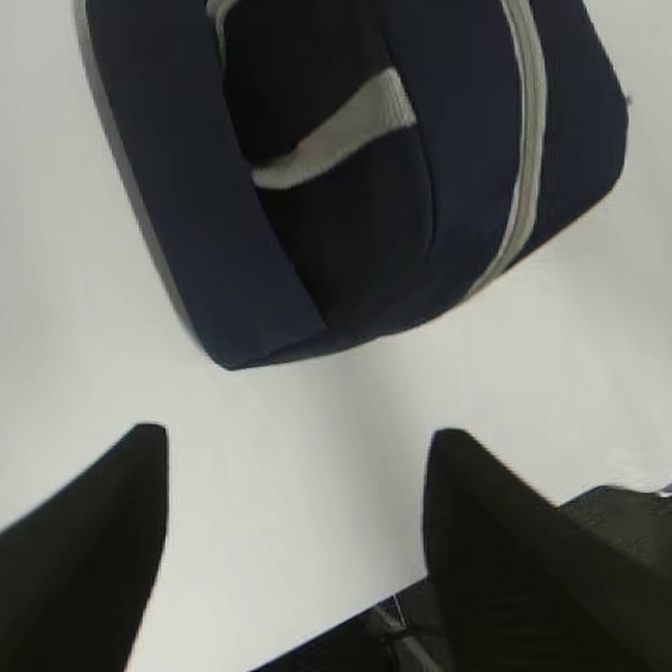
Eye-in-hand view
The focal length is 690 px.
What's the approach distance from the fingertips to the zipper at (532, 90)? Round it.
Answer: 18 centimetres or so.
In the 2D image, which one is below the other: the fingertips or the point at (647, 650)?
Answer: In the 2D image, the point at (647, 650) is below the fingertips.
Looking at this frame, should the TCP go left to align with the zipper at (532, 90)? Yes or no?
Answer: No
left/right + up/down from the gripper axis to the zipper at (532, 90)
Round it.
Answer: Move 9 centimetres to the right and 6 centimetres up.
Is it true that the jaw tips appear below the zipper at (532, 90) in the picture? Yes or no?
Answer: Yes.
